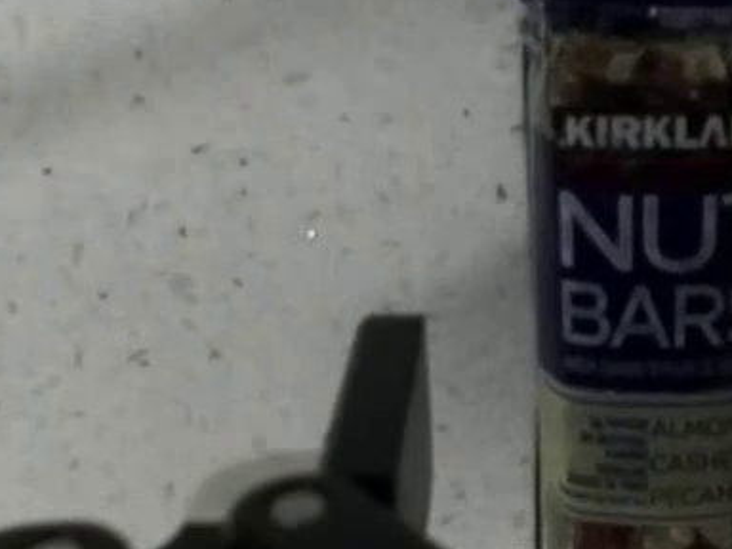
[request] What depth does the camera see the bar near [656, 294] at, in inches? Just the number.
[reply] 7.5
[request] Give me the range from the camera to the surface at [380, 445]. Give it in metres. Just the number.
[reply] 0.129
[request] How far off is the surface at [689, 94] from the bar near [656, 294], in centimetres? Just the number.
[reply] 2.8
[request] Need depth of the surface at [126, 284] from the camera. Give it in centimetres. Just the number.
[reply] 22.1
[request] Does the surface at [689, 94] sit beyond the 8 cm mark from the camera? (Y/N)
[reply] Y
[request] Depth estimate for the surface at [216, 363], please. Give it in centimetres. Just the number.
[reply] 22.5
